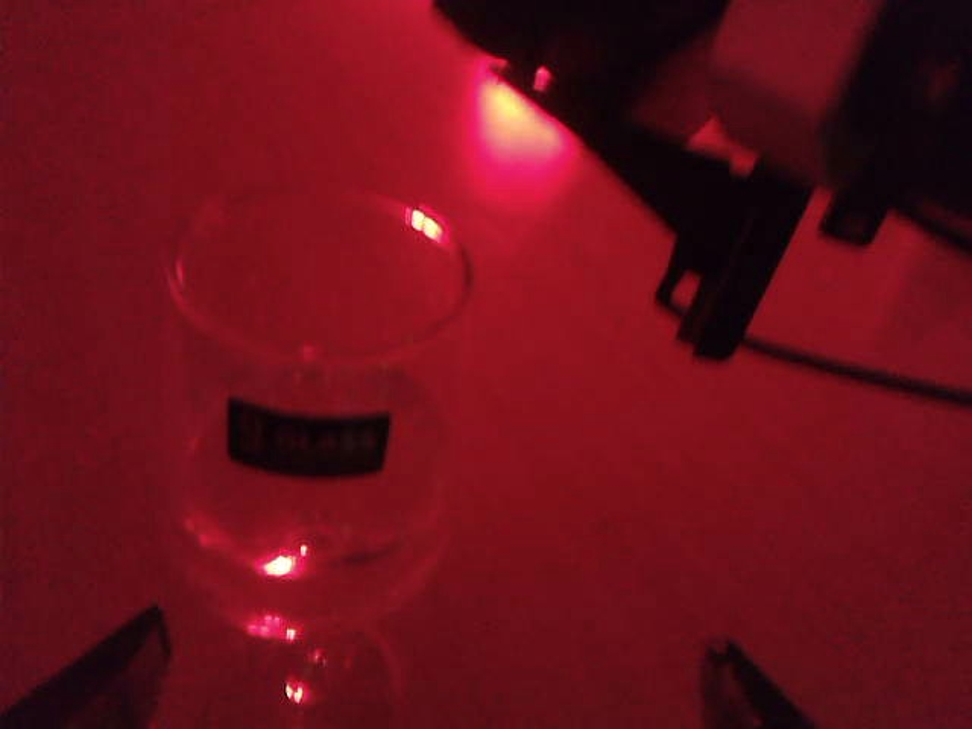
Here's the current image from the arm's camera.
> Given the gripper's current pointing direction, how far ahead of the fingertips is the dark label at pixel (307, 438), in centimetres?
4 centimetres.
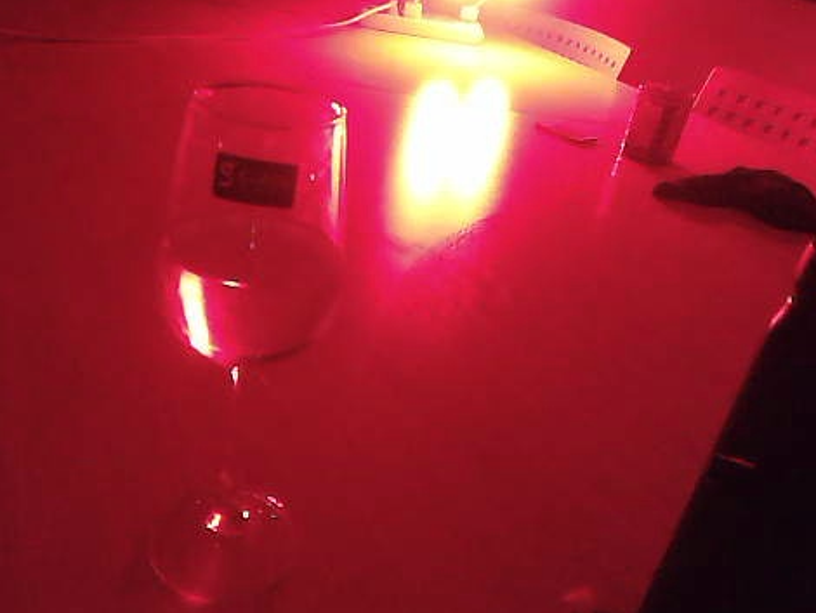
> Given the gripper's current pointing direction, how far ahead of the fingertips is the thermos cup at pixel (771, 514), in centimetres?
15 centimetres.
